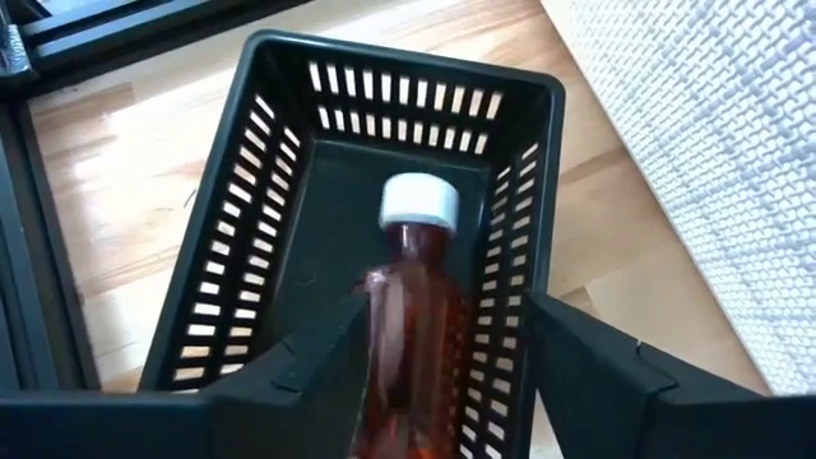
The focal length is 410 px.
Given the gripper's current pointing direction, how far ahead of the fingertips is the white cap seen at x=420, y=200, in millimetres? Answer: 41 millimetres
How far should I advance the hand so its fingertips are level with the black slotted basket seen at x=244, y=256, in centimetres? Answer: 4.3 centimetres
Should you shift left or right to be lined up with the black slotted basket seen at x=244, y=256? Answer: left
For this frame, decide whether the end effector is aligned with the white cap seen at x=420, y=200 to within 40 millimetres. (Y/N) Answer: Y
